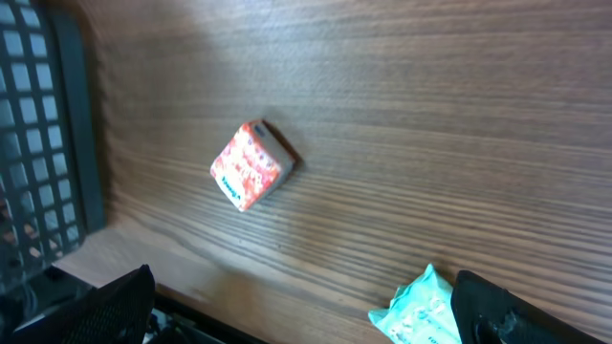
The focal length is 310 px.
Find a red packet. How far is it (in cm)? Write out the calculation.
Location: (251, 166)
Edge pixels: (230, 141), (271, 190)
Size in pixels = √((271 − 230)² + (190 − 141)²) = 64 px
Physical size ≈ 5.8 cm
Depth = focal length × physical size / size in pixels = 310 × 5.8 / 64 = 28.1 cm
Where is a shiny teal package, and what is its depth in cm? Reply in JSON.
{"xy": [417, 320], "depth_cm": 23.9}
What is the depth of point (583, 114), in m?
0.181
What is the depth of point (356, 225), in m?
0.273
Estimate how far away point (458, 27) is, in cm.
19.9
